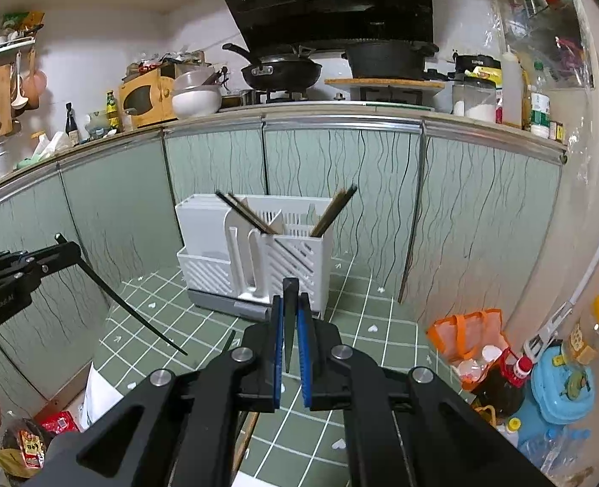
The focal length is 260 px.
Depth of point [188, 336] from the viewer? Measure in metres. 0.376 metres
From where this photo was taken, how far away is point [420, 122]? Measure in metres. 0.544 metres
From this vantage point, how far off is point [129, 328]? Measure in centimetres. 37.9 centimetres
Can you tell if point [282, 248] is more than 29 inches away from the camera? No
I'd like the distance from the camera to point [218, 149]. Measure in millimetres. 799 millimetres
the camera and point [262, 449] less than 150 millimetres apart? No
